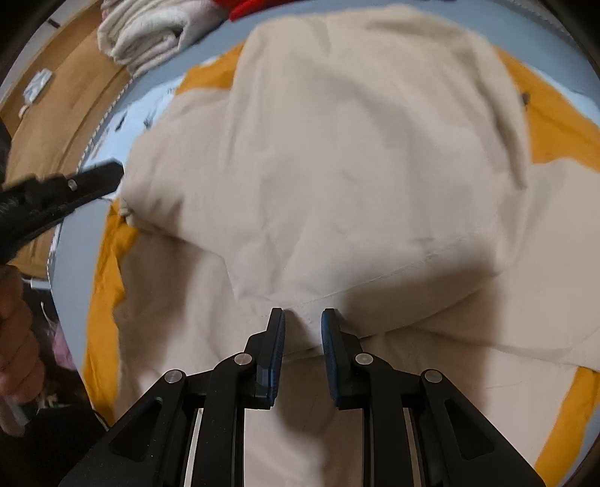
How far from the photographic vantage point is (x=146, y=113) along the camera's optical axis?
1.088 feet

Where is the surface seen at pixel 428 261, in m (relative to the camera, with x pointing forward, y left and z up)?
(0.093, -0.057, -0.003)

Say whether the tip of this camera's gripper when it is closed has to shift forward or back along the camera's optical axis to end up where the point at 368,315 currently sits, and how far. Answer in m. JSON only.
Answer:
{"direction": "back", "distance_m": 0.022}

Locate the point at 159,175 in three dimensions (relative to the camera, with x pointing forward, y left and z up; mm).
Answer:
(169, 124, 70)

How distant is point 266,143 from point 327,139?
43mm

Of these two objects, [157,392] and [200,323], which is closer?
[157,392]

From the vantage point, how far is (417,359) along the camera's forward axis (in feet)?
0.344

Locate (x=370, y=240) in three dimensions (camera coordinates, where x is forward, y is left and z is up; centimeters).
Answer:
(10.4, -3.2, 0.6)

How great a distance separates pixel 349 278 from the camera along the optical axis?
10.8cm

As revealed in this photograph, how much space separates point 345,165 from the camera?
11.2 cm

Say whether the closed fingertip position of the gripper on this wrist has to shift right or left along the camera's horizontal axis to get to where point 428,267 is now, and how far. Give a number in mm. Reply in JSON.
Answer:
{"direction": "right", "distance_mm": 57}

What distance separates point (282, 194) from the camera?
130mm

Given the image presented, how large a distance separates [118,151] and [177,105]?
11.19 inches

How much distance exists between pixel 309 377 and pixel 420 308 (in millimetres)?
70

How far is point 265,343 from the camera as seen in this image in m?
0.088

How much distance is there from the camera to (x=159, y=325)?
0.161 metres

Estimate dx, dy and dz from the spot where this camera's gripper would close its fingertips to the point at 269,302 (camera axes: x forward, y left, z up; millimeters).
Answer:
(-3, 19, 10)

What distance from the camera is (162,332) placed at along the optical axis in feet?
0.518

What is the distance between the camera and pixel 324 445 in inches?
3.90

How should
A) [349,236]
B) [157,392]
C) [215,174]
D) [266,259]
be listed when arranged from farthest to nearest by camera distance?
[215,174] > [266,259] > [349,236] > [157,392]

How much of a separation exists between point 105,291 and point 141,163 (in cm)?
16.2

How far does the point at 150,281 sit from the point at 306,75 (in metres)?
0.210

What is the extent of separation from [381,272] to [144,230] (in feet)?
0.720

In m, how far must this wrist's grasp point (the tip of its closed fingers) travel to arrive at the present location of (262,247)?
0.047

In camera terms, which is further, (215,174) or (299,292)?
(215,174)

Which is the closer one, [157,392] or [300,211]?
[157,392]

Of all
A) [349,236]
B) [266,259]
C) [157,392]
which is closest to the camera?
[157,392]
